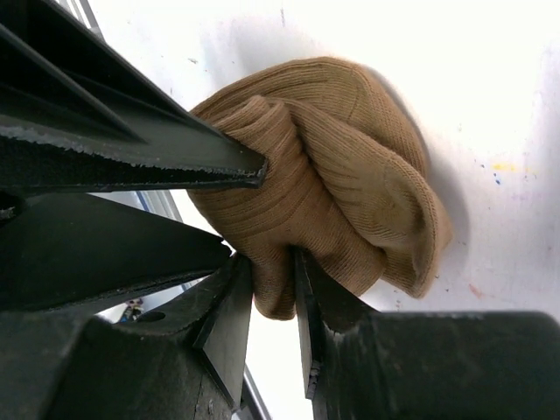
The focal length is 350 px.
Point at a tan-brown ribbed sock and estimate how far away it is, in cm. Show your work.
Position in the image: (345, 194)
Opposite edges: (215, 228), (423, 154)
Size in the image = √((423 - 215)² + (228 - 154)²) = 221 px
Actual size ≈ 7.7 cm
Depth = focal length × actual size / size in the image = 350 × 7.7 / 221 = 12.2 cm
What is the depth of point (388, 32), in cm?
9.9
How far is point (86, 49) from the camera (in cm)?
9.5
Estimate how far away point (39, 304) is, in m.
0.090
